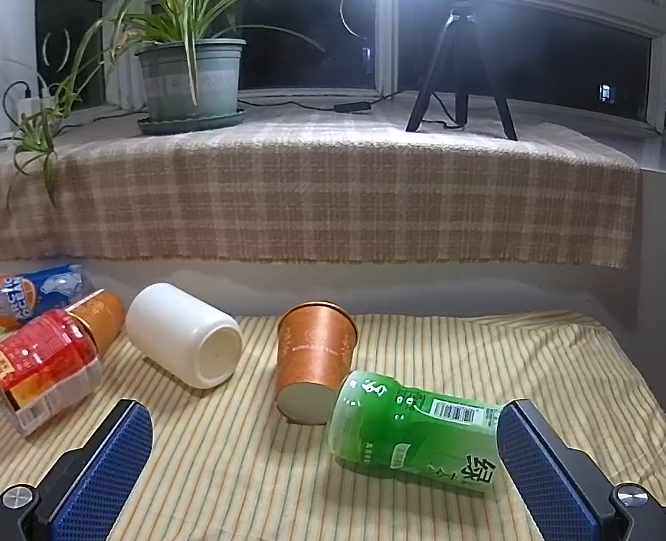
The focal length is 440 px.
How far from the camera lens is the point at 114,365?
0.396 meters

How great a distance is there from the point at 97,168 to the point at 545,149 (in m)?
0.493

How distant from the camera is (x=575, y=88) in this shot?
1.090m

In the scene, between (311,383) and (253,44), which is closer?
(311,383)

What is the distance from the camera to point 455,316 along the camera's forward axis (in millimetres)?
505

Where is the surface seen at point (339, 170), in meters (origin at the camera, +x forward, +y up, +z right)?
(0.435, 0.100, 0.007)

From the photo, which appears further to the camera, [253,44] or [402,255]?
[253,44]

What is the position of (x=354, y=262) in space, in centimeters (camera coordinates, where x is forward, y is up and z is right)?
(47.7, 0.8, 2.3)

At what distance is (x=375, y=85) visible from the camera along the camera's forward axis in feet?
3.656

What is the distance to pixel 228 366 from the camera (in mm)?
380

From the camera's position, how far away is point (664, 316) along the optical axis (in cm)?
51.1

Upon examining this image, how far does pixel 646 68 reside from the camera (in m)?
1.034

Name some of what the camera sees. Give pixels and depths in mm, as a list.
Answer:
- orange paper cup (313, 370): 322 mm
- green cup (416, 432): 265 mm

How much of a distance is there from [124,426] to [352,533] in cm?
20.9

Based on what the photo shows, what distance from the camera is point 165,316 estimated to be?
14.36 inches

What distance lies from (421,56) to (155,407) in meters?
1.058

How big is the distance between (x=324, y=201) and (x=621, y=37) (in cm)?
123.1

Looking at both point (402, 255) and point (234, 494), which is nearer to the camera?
point (234, 494)
